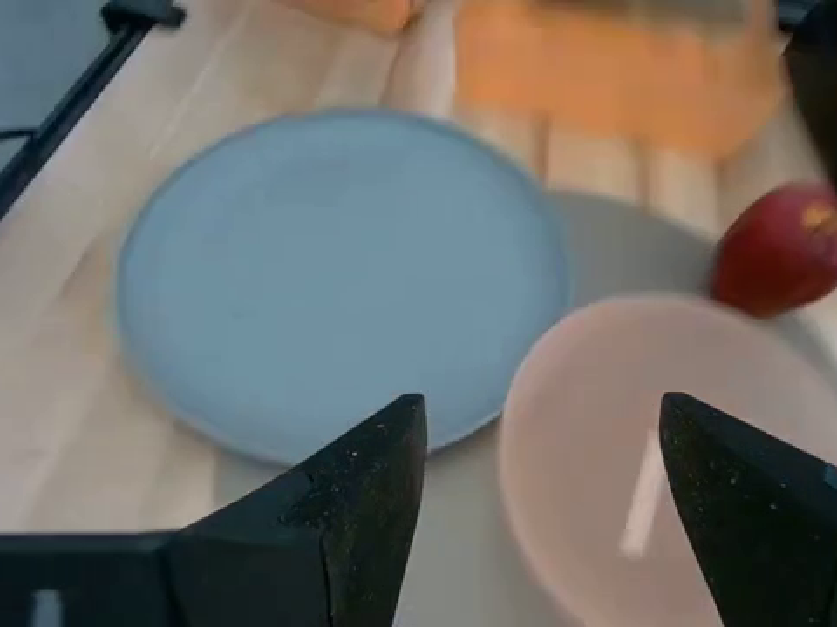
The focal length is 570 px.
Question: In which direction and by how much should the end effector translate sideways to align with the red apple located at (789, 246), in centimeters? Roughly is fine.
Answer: Estimate: 16 cm right.

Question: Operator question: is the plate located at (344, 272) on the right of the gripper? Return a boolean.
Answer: false

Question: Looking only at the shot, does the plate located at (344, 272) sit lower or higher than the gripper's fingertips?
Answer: The plate located at (344, 272) is higher in the shot.

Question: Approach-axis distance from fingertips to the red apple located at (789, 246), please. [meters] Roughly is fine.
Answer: Roughly 0.22 m ahead of the tips.

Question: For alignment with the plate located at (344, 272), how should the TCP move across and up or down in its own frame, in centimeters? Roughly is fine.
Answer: The gripper should go 10 cm left and 4 cm down.

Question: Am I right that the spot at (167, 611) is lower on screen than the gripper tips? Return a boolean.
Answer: True.

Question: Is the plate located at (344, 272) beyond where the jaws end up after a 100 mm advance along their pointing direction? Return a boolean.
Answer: true

